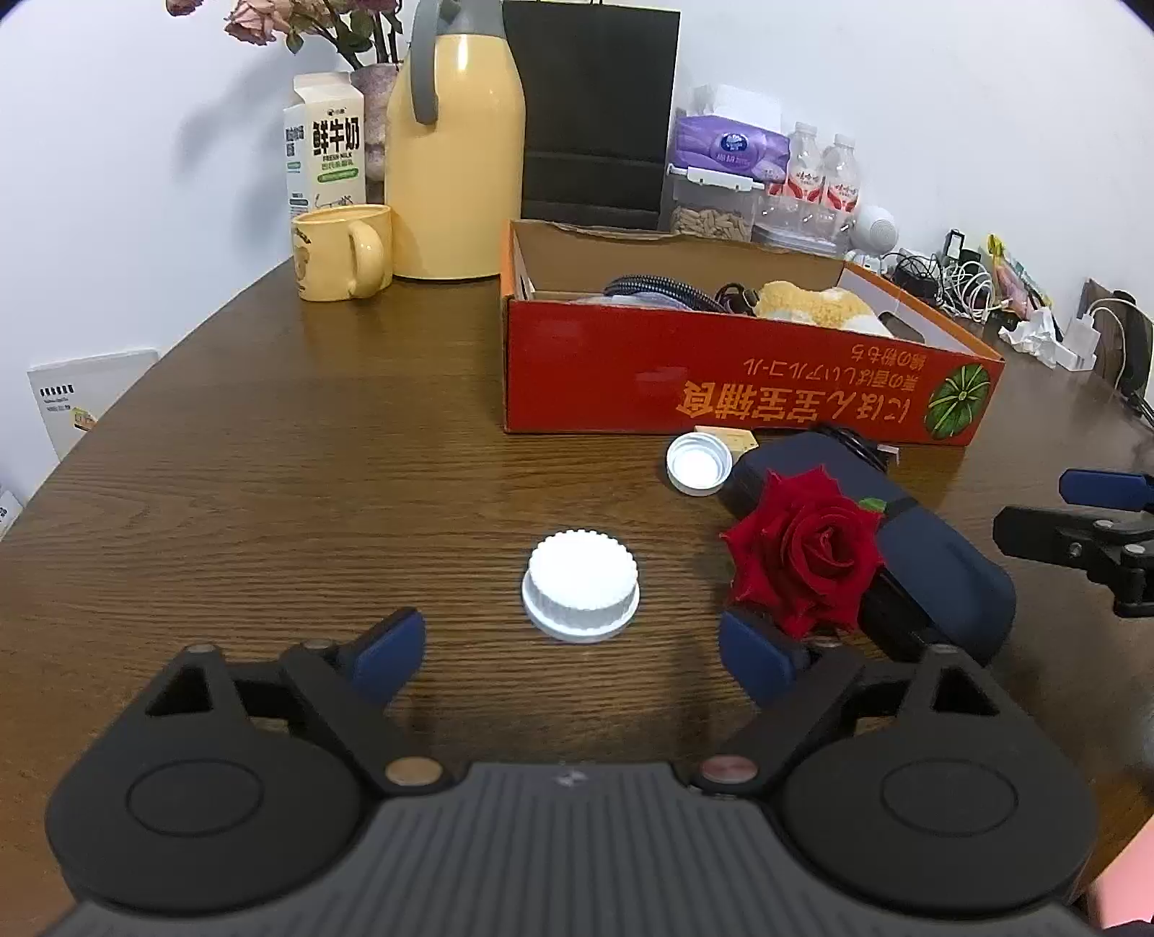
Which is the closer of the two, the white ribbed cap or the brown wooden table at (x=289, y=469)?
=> white ribbed cap
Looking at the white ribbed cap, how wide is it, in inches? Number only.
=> 1.6
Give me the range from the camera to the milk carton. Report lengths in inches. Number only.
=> 17.7
